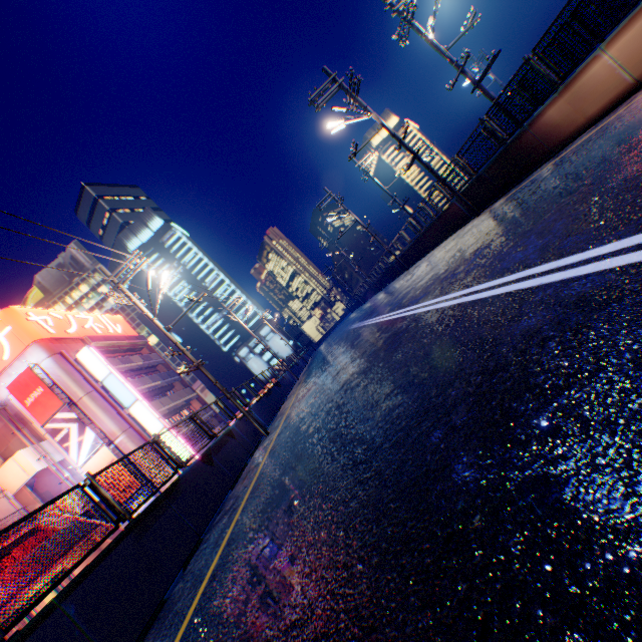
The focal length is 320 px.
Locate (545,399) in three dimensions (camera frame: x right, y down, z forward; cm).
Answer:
(136, 48, 195)

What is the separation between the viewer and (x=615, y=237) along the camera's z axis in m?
2.84

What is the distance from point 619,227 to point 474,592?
3.28 m

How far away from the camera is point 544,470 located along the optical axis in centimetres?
157

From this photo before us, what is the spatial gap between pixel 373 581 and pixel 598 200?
187 inches

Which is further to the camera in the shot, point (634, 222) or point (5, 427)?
point (5, 427)

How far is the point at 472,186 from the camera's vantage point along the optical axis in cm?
1402

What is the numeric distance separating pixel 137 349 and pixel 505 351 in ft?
151

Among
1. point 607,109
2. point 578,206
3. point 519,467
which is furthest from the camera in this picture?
point 607,109

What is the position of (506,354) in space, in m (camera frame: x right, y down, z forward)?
(1.59, 0.29, 2.76)

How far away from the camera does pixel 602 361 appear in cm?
182

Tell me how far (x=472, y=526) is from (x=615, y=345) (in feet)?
4.27

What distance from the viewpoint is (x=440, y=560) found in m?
1.64

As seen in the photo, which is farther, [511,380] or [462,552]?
[511,380]

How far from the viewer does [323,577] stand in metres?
2.34

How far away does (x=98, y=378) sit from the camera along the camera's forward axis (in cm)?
2873

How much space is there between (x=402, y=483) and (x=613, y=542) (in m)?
1.49

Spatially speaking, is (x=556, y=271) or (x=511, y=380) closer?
(x=511, y=380)

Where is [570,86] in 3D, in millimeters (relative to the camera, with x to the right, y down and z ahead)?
(6534, -6140, 8414)

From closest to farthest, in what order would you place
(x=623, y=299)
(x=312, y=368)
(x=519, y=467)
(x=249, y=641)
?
(x=519, y=467) < (x=623, y=299) < (x=249, y=641) < (x=312, y=368)

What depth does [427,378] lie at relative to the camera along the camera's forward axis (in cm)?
379

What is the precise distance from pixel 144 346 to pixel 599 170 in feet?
149

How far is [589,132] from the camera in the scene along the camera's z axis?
8.27 metres
